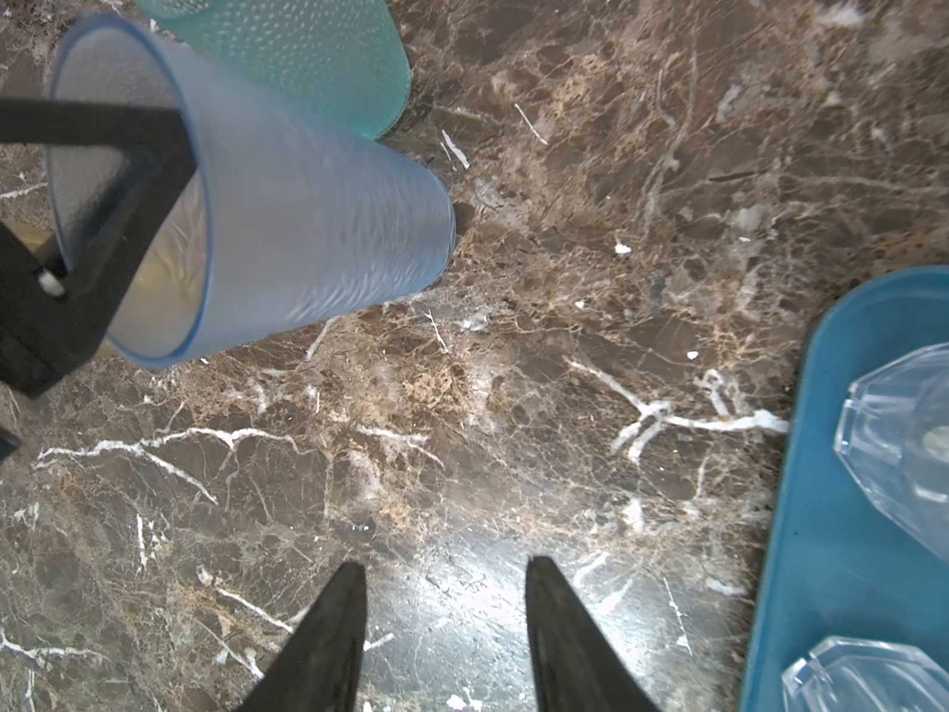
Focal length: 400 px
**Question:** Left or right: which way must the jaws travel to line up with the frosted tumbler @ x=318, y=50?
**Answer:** left

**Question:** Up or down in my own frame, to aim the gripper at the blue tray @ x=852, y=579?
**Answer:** down

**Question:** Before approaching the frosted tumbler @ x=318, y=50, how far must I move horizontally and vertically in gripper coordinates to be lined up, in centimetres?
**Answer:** left 5.5 centimetres, up 11.9 centimetres

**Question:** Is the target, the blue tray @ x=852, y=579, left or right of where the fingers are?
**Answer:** right

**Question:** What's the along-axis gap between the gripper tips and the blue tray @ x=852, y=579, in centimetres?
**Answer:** 4.7 centimetres

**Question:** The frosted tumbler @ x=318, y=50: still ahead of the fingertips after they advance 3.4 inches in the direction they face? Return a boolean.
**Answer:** true

